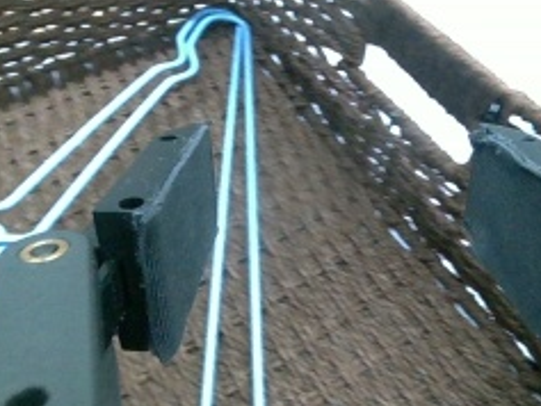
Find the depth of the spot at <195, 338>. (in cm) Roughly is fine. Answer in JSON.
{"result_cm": 23}
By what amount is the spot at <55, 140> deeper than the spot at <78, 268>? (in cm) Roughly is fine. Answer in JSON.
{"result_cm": 23}
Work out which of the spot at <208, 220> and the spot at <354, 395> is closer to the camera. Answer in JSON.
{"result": "spot at <208, 220>"}
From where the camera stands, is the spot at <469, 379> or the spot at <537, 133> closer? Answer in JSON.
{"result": "spot at <537, 133>"}
